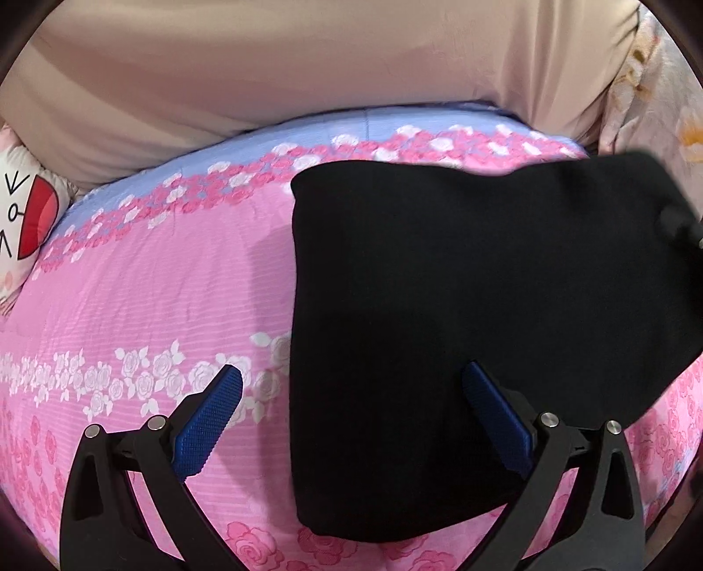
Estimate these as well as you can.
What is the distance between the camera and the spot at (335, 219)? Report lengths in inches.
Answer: 6.0 inches
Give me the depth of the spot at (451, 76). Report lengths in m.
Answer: 0.333 metres
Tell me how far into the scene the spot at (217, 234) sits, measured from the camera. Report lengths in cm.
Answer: 26.2 centimetres
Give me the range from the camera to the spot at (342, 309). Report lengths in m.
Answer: 0.130 metres
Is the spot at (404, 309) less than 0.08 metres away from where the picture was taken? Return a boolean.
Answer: false
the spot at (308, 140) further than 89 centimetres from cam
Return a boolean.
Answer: false
